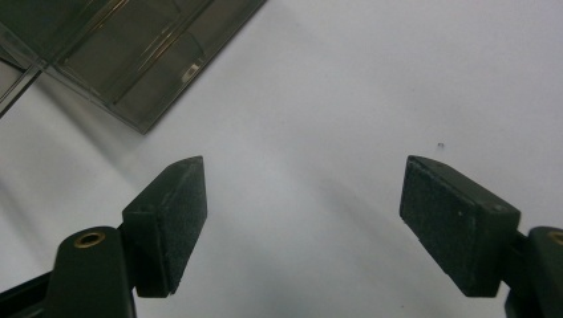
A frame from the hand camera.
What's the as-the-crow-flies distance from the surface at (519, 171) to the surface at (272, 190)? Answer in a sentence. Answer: The surface at (272, 190) lies at a distance from the surface at (519, 171) of about 12.7 cm.
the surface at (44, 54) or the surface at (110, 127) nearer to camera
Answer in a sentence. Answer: In the comparison between the surface at (44, 54) and the surface at (110, 127), the closer to the camera is the surface at (44, 54).
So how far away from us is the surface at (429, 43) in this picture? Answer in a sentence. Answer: The depth of the surface at (429, 43) is 17.3 cm.
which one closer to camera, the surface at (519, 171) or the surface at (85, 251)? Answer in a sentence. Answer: Weighing the surface at (519, 171) against the surface at (85, 251) for camera distance, the nearer is the surface at (85, 251).
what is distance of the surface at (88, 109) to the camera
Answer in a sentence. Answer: The range from the camera to the surface at (88, 109) is 20.1 cm.
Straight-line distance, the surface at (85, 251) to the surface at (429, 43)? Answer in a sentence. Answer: As the crow flies, the surface at (85, 251) to the surface at (429, 43) is 19.5 cm.
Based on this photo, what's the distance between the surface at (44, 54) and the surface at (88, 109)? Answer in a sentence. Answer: The straight-line distance between the surface at (44, 54) and the surface at (88, 109) is 9.3 cm.
